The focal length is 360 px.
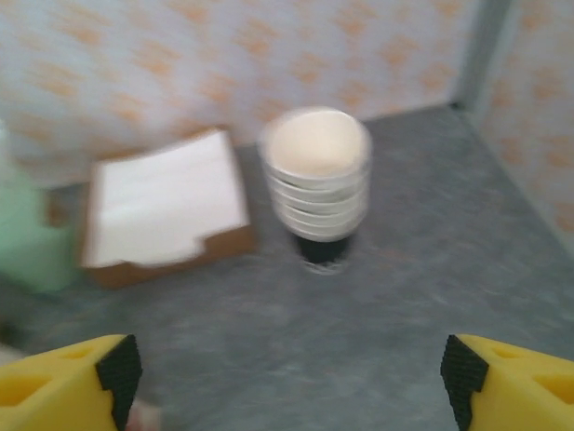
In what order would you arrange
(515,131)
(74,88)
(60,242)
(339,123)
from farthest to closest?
(515,131) > (74,88) > (60,242) > (339,123)

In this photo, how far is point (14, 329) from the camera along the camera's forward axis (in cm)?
45.6

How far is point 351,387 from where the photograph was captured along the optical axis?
0.370 metres

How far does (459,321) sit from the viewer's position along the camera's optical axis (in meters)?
0.398

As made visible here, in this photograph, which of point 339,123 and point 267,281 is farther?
point 267,281

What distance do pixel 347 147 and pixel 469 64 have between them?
1.377 feet

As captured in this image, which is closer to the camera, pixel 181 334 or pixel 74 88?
pixel 181 334

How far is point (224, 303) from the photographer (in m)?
0.443

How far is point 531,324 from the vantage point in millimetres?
387

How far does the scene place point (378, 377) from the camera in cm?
37.4

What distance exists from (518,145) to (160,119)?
56.4 centimetres

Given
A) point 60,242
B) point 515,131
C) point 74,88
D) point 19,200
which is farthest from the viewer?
point 515,131

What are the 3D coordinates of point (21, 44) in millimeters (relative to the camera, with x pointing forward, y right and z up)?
(463, -340, 219)

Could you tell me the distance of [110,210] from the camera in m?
0.499

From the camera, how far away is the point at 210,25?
487 millimetres

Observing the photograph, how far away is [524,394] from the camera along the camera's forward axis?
6.3 cm

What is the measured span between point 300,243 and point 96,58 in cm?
37.8

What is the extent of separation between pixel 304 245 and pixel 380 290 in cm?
11.3

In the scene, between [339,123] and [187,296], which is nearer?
[339,123]

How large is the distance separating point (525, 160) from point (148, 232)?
55.9cm

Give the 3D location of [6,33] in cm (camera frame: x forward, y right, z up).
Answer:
(45.2, -34.9, 22.6)

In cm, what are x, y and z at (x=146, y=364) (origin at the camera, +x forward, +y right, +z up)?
(41.0, -15.9, -16.8)

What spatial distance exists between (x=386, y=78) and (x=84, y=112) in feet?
1.574
